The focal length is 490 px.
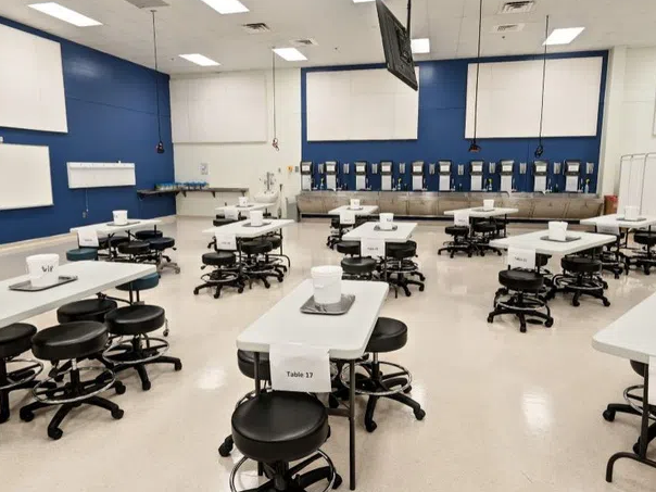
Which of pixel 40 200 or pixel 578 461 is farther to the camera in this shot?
pixel 40 200

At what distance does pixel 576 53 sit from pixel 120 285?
11031mm

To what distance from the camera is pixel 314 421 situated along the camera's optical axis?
6.06ft

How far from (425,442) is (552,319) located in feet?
7.82

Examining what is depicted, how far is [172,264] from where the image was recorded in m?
7.10

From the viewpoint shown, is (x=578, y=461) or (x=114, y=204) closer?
(x=578, y=461)

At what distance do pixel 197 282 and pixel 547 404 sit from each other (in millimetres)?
4303

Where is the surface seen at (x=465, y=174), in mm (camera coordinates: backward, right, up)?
(-11839, 3283, 1733)

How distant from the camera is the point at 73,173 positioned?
978 cm

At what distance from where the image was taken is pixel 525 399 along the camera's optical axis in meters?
3.05

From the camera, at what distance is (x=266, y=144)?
41.8 feet

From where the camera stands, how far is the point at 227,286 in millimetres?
5862

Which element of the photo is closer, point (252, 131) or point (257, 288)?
point (257, 288)

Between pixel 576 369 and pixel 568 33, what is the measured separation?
7929 mm

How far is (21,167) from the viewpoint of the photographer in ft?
28.1

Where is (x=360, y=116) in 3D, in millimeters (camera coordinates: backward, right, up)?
(-12062, 771, 3185)

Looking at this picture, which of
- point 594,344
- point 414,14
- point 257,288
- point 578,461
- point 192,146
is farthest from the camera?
point 192,146

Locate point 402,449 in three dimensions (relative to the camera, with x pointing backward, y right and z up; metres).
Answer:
(-2.54, 0.38, -1.03)

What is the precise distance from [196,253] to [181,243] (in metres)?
1.20

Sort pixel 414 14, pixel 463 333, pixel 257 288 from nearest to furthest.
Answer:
pixel 463 333 < pixel 257 288 < pixel 414 14

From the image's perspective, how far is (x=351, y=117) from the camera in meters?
12.1

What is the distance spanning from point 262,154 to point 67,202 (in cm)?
480

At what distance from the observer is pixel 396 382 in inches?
125
